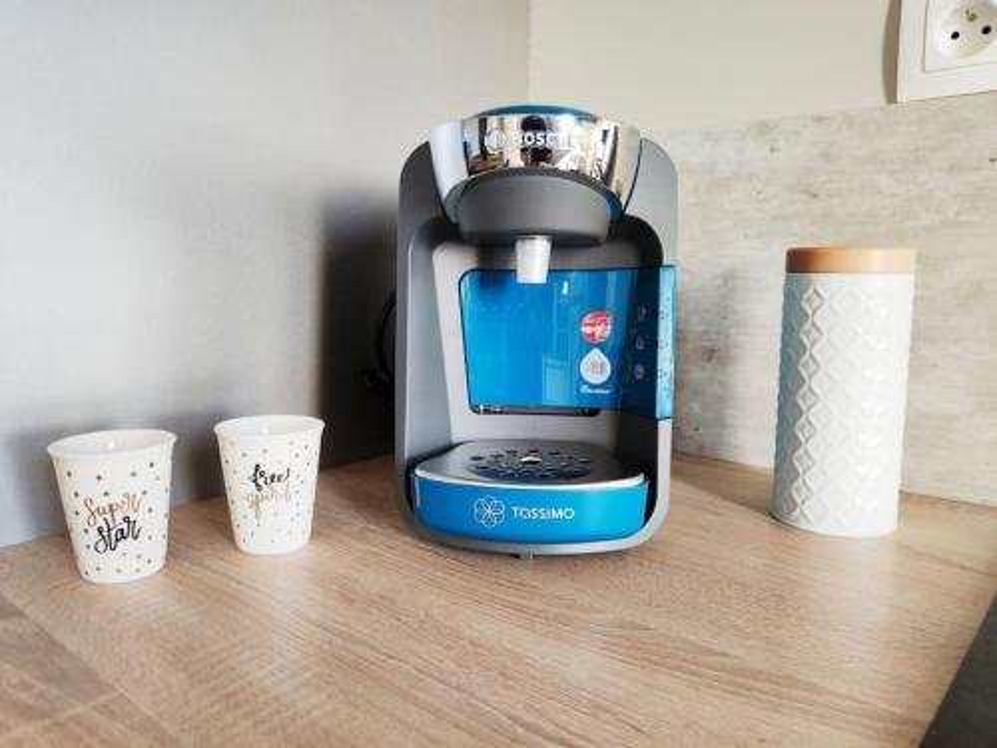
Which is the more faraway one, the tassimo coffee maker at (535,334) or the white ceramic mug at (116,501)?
tassimo coffee maker
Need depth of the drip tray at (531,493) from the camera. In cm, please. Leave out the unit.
55.7
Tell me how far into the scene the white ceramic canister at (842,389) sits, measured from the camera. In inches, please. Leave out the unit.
24.3
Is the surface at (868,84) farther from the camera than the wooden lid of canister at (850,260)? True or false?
True
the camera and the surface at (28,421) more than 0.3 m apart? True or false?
True
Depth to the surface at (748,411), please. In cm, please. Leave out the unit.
78.1
